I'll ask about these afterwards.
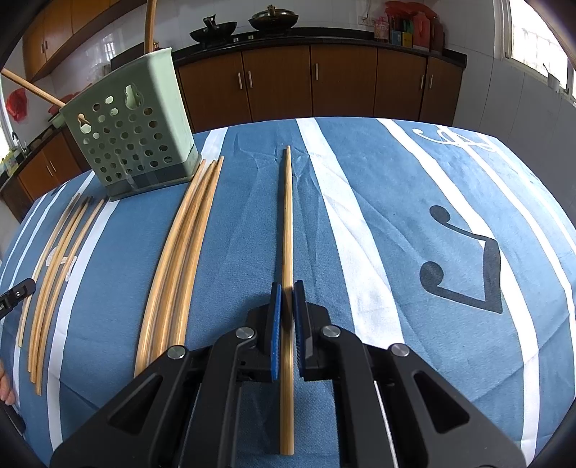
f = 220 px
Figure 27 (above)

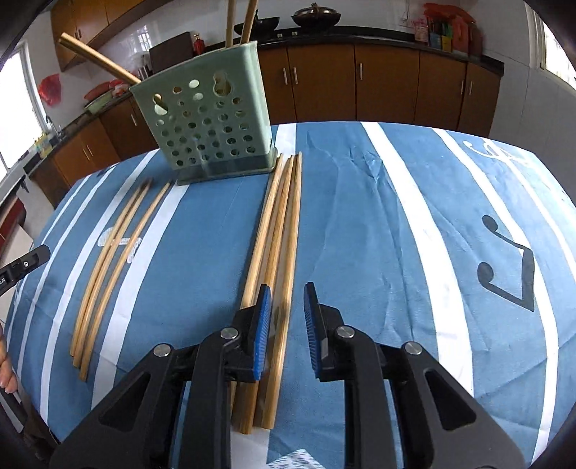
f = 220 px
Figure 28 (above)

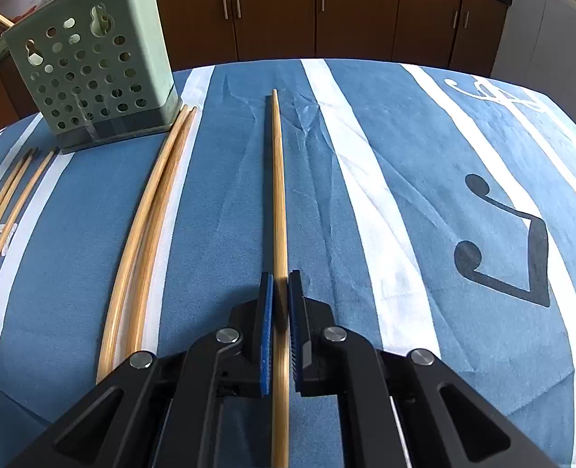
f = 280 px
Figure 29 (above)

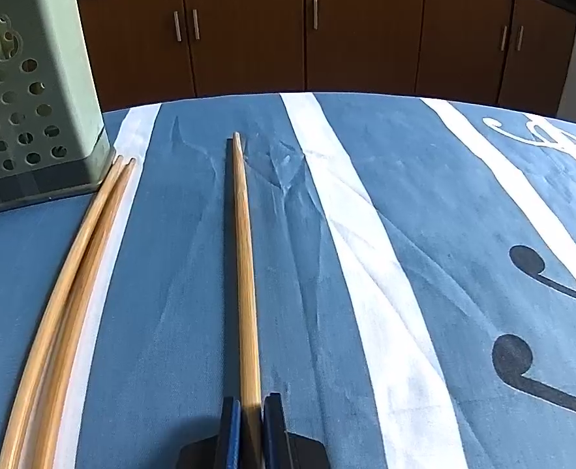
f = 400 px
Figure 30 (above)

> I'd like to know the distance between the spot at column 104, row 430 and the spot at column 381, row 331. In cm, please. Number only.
10.9
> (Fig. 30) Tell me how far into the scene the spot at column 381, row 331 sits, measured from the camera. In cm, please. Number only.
15.0
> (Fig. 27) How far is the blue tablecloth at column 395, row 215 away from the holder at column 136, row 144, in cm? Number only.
25.1
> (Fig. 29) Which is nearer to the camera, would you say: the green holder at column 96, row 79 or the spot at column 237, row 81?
green holder at column 96, row 79
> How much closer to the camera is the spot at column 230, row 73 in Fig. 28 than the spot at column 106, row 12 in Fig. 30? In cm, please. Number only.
91.8
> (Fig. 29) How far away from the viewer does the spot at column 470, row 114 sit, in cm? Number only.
23.0
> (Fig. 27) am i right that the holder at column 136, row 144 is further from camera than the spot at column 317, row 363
Yes.
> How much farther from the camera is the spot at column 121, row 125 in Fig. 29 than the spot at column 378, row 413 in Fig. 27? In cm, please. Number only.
15.6
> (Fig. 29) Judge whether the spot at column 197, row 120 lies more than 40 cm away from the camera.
No.
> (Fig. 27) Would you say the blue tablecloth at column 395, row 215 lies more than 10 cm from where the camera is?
Yes.
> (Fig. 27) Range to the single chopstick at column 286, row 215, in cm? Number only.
16.9
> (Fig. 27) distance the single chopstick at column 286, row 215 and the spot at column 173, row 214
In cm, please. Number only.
10.7
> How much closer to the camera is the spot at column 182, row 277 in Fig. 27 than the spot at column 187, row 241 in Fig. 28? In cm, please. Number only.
5.4
